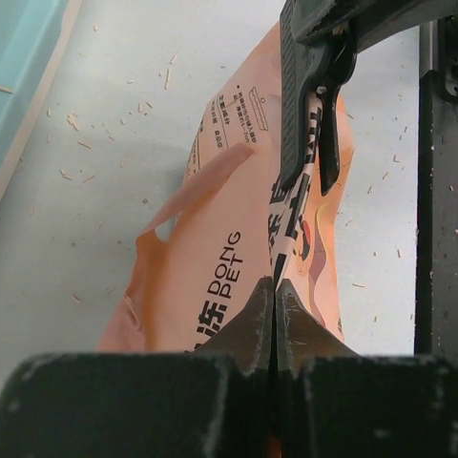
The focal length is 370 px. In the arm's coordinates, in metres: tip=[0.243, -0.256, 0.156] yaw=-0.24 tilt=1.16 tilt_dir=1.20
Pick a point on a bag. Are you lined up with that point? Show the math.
Bag: pixel (196, 277)
Spot straight below the gripper: (274, 276)
Error right in the image ≈ -0.028 m
Error up in the image ≈ 0.004 m
Image right, in the arm's axes = (cos(yaw), sin(yaw)) = (cos(-0.24), sin(-0.24)) = (0.971, -0.238)
Image up, in the arm's axes = (-sin(yaw), cos(yaw)) = (0.238, 0.971)
Move = error right × image right + error up × image up = -0.028 × (0.971, -0.238) + 0.004 × (0.238, 0.971) = (-0.026, 0.011) m
Target = tip + move = (0.243, -0.256) + (-0.026, 0.011) = (0.217, -0.245) m
Length of the move = √((-0.026)² + 0.011²) = 0.028 m
Lined up (within 0.02 m)? 0.028 ≥ 0.02, so no
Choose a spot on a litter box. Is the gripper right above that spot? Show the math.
Litter box: pixel (20, 37)
Spot straight below the gripper: (274, 276)
Error right in the image ≈ -0.124 m
Error up in the image ≈ 0.126 m
Image right, in the arm's axes = (cos(yaw), sin(yaw)) = (cos(-0.24), sin(-0.24)) = (0.971, -0.238)
Image up, in the arm's axes = (-sin(yaw), cos(yaw)) = (0.238, 0.971)
Move = error right × image right + error up × image up = -0.124 × (0.971, -0.238) + 0.126 × (0.238, 0.971) = (-0.090, 0.152) m
Target = tip + move = (0.243, -0.256) + (-0.090, 0.152) = (0.153, -0.104) m
Length of the move = √((-0.090)² + 0.152²) = 0.177 m
Lined up (within 0.02 m)? 0.177 ≥ 0.02, so no
